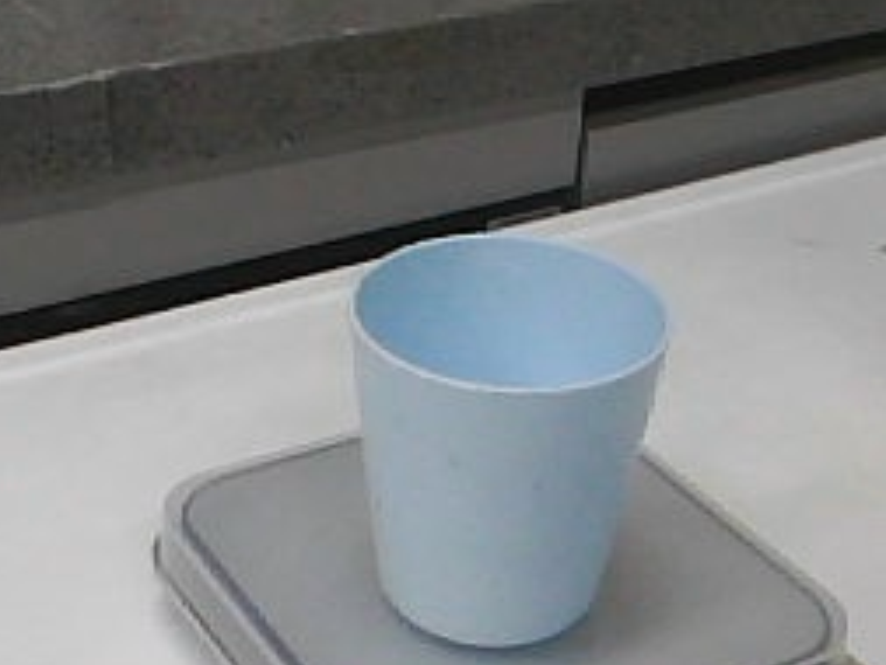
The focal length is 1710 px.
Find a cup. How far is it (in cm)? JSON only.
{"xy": [509, 351], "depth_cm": 44.6}
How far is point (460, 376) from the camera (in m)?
0.446
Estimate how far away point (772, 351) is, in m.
0.640
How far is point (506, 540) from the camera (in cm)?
40.0
